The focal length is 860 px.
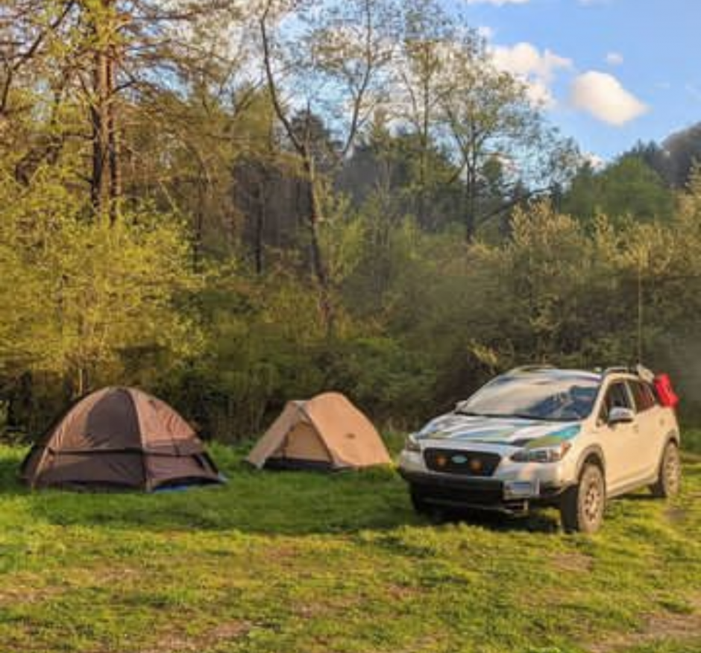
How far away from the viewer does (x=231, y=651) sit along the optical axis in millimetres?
4961

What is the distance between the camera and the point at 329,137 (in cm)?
2911

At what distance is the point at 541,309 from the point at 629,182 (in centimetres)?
2486

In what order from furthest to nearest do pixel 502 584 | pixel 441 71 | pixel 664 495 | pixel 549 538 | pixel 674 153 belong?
pixel 674 153, pixel 441 71, pixel 664 495, pixel 549 538, pixel 502 584

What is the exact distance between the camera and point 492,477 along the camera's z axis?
26.6ft

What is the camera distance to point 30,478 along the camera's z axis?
10531 mm

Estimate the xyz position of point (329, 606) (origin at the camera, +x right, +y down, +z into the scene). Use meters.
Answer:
(-0.15, 1.93, 5.95)

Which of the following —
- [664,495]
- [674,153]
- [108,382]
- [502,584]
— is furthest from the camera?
[674,153]

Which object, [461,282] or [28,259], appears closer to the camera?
[28,259]

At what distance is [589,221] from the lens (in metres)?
20.3

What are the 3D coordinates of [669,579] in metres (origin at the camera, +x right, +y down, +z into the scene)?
(2.56, 2.04, 6.93)

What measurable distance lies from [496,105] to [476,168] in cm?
308

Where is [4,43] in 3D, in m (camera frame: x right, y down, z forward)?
(-5.35, -4.37, 13.31)

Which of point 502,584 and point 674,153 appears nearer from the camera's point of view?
point 502,584

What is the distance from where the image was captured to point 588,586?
6.61 meters

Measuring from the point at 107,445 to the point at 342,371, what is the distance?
1133cm

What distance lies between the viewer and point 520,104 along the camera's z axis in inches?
1443

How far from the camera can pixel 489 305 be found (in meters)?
18.9

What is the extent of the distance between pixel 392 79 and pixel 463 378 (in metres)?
14.1

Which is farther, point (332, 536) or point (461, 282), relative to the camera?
point (461, 282)

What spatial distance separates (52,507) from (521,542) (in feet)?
16.4

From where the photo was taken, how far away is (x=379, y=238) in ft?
101

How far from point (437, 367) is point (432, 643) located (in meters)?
15.4
